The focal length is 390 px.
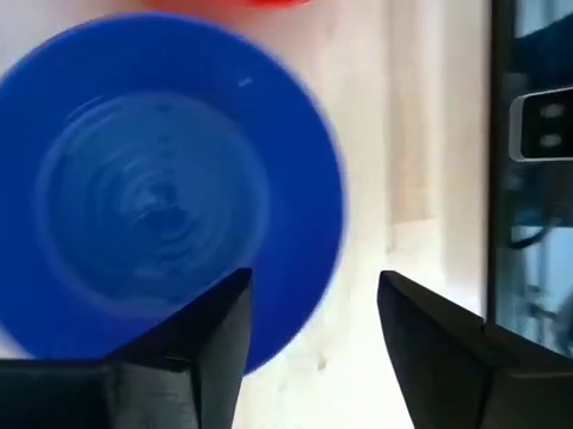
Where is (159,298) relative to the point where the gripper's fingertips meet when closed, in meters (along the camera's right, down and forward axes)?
(-0.061, 0.015, 0.051)

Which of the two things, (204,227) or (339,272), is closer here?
(204,227)

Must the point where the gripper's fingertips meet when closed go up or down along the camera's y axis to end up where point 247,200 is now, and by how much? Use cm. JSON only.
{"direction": "up", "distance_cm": 2.6}

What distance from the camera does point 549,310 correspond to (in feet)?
0.98

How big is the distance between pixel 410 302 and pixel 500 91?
0.24 m

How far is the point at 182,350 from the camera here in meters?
0.06

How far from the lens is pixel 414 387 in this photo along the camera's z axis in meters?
0.08

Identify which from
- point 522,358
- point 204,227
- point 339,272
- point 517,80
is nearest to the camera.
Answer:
point 522,358

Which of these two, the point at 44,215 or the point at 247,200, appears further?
the point at 247,200

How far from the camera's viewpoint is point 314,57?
19.2 centimetres

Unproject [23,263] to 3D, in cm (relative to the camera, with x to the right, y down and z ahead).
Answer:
(-9.2, 1.7, 13.2)

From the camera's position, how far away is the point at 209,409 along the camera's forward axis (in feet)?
0.21

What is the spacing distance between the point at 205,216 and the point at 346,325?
10.3cm

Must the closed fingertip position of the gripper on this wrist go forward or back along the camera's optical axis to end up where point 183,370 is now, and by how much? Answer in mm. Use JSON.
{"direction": "back", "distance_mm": 55}

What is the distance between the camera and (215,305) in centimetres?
7.9

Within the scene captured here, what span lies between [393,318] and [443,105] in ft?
0.62

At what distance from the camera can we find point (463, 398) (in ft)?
0.21

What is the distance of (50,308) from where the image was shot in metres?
0.14

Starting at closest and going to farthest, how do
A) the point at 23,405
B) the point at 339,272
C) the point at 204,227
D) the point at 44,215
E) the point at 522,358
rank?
the point at 23,405, the point at 522,358, the point at 44,215, the point at 204,227, the point at 339,272

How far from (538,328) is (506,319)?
37mm

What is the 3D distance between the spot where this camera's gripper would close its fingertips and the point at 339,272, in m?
0.10

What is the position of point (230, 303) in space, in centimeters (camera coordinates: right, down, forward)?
(-1.2, 1.9, 8.0)

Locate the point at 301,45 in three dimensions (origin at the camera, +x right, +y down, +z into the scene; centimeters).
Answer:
(0.7, -8.2, 18.8)

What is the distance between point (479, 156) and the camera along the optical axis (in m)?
0.26

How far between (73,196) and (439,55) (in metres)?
0.22

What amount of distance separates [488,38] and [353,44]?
11.7 cm

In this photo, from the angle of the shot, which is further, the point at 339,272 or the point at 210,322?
the point at 339,272
